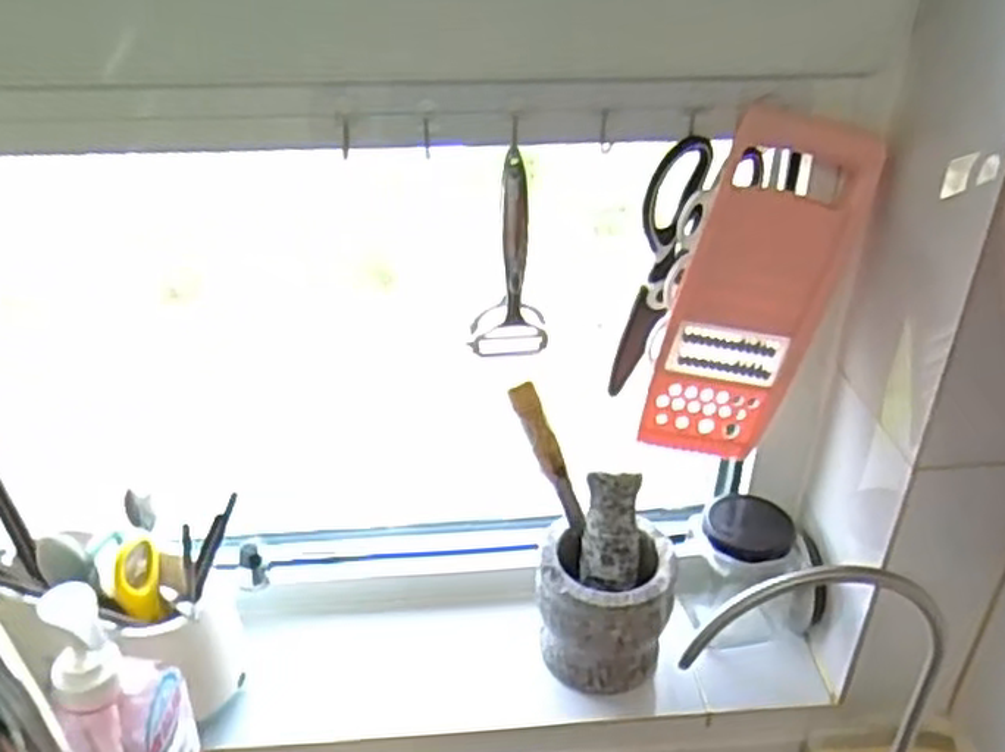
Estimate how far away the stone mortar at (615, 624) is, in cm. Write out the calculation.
Endpoints: (638, 520), (638, 685)
Actual size ≈ 12.6 cm
Size in the image = 685 - 520 = 165 px
Focal length ≈ 940 px
Depth = focal length * actual size / size in the image = 940 * 12.6 / 165 = 71.8 cm
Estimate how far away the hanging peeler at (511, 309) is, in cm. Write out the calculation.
Endpoints: (510, 147), (510, 357)
Actual size ≈ 14.3 cm
Size in the image = 357 - 147 = 210 px
Depth = focal length * actual size / size in the image = 940 * 14.3 / 210 = 64.0 cm
